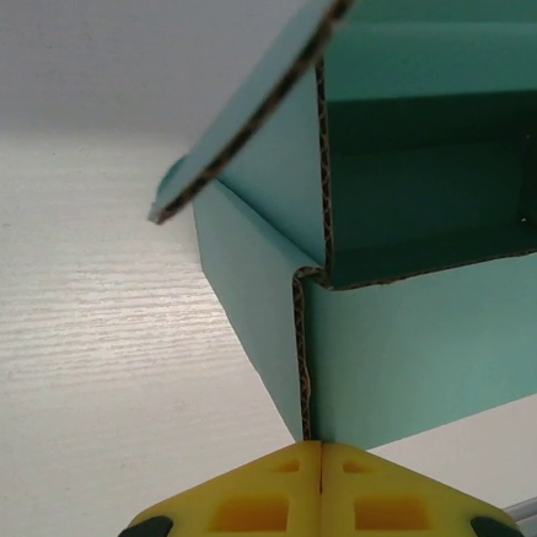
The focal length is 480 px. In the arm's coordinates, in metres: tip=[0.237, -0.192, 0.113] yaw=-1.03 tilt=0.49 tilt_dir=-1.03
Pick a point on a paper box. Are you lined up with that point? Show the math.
Paper box: pixel (483, 349)
Spot straight below the gripper: (197, 276)
Error right in the image ~ 0.032 m
Error up in the image ~ 0.020 m (as if seen from straight overhead; perspective puts the point's pixel below the landing spot)
Image right, in the arm's axes = (cos(yaw), sin(yaw)) = (cos(-1.03), sin(-1.03)) = (0.515, -0.857)
Image up, in the arm's axes = (-sin(yaw), cos(yaw)) = (0.857, 0.515)
Move = error right * image right + error up * image up = 0.032 * (0.515, -0.857) + 0.020 * (0.857, 0.515) = (0.034, -0.017) m
Target = tip + move = (0.237, -0.192) + (0.034, -0.017) = (0.271, -0.209) m
Length of the move = sqrt(0.034**2 + (-0.017)**2) = 0.038 m
Lined up (within 0.02 m)? 0.038 >= 0.02, so no
